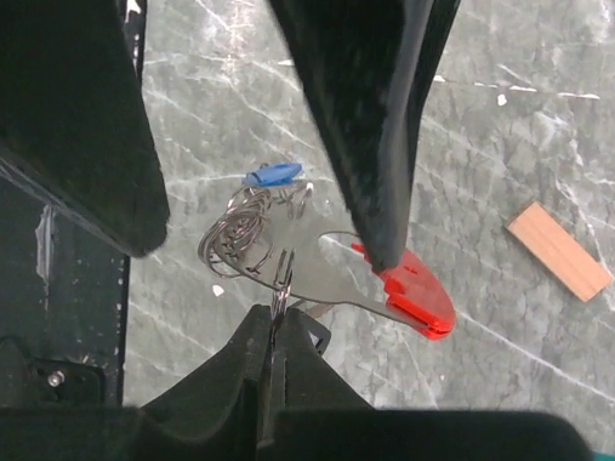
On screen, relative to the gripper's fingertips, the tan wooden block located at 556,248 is higher.
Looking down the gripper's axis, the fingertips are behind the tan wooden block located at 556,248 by 0.147 meters.
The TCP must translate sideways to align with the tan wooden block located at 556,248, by 0.180 meters to the right.
